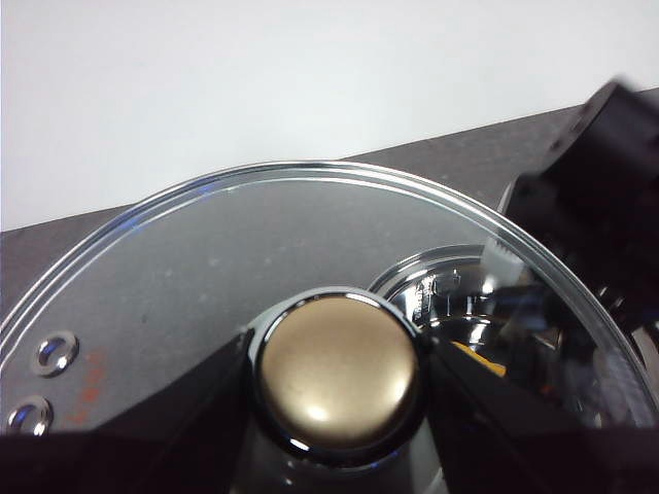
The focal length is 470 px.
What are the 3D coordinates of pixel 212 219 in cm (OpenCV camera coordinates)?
(-5.1, -1.2, 19.2)

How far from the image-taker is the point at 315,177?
0.668 ft

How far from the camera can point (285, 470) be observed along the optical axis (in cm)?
11.2

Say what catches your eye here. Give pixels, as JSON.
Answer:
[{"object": "glass lid", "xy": [206, 257]}]

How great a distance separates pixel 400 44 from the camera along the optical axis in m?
0.783

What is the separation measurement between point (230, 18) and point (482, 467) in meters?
0.745

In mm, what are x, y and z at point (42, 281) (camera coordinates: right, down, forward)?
(-110, 13, 175)

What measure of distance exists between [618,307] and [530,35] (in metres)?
0.727

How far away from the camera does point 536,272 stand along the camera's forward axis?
18.1 cm

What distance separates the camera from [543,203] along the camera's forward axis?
0.844 feet

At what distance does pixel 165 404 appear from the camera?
0.088 metres

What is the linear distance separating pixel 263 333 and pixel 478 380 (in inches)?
1.98

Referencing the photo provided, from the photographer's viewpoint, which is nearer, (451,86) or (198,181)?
(198,181)

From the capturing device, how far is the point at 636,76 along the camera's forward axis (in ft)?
3.088

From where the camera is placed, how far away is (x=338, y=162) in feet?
0.675

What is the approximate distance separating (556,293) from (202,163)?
741 millimetres

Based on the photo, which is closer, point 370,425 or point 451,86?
point 370,425

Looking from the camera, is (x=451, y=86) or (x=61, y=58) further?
(x=451, y=86)
